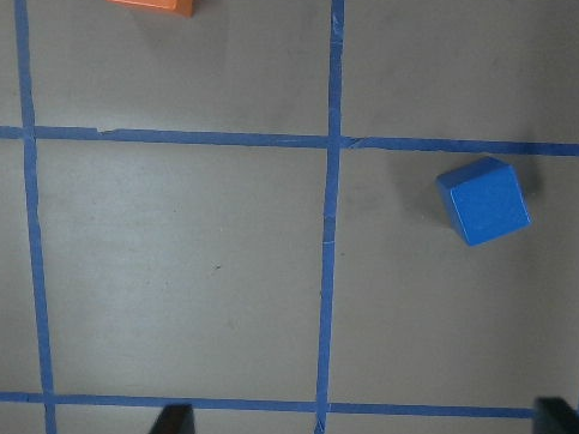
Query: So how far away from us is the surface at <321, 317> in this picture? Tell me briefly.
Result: I'd estimate 19.0 inches.
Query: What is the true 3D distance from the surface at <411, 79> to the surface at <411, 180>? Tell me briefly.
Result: Looks like 3.2 inches.
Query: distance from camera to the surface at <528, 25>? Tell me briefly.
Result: Roughly 16.5 inches from the viewpoint.
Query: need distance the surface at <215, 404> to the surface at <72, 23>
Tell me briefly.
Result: roughly 13.4 inches
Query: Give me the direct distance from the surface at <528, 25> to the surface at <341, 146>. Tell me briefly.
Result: Somewhere around 6.7 inches.
